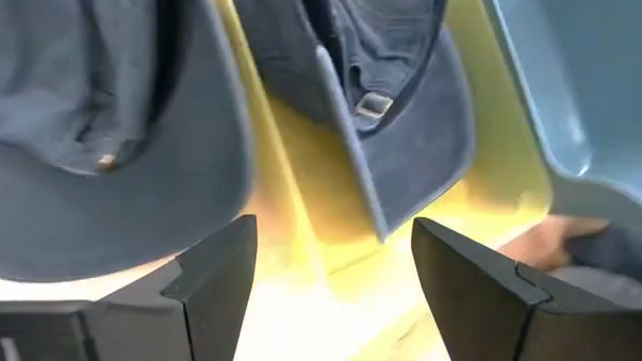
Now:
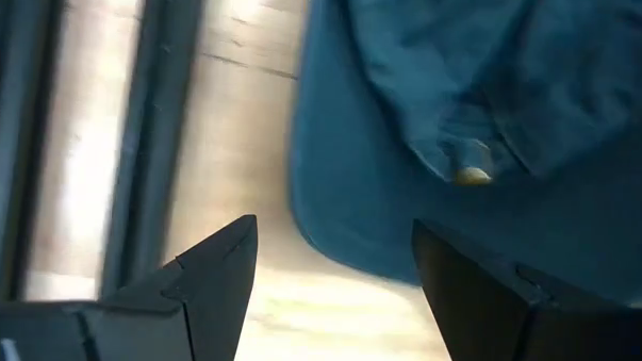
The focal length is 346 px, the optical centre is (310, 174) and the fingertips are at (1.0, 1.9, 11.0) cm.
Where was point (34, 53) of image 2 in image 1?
out of view
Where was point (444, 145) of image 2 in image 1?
[87, 151]
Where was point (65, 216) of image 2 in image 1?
out of view
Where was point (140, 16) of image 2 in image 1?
out of view
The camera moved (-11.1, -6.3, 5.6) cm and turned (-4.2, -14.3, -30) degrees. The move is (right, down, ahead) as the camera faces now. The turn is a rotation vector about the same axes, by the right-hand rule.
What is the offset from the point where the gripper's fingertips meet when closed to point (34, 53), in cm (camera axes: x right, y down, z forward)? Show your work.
Match in image 1: out of view, so can't triangulate
Depth ≈ 12.8 cm
Right of the camera = (x - centre x) * depth / focal length = (34 - 310) * 12.8 / 346 = -10.2 cm
Down from the camera = (y - centre y) * depth / focal length = (53 - 174) * 12.8 / 346 = -4.5 cm
From the fingertips = (right, down, depth) - fingertips = (-10.2, -4.5, 12.8) - (1.0, 1.9, 11.0) = (-11.2, -6.4, 1.8) cm
Between the fingers? no
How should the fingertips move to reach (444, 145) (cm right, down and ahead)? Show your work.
Match in image 1: (87, 151)
Lens distortion: small
With the camera's turn undone = (87, 151) rotated by (4.2, 14.3, 30) degrees = (230, 52)
Parallax in x = 230 - 444 = -214 px
Pixels from centre = 230 - 310 = -80 px
Depth = (focal length * move right - pixels from centre * move ahead) / parallax = (346 * (-11.1) - (-80) * 5.6) / (-214) = (-3840.6 - (-448)) / (-214) = -3392.6 / (-214) = 15.9 cm
Right of the camera = (x - centre x) * depth / focal length = (444 - 310) * 15.9 / 346 = 6.2 cm
Down from the camera = (y - centre y) * depth / focal length = (145 - 174) * 15.9 / 346 = -1.3 cm
From the fingertips = (right, down, depth) - fingertips = (6.2, -1.3, 15.9) - (1.0, 1.9, 11.0) = (5.2, -3.2, 4.9) cm
Between the fingers? no
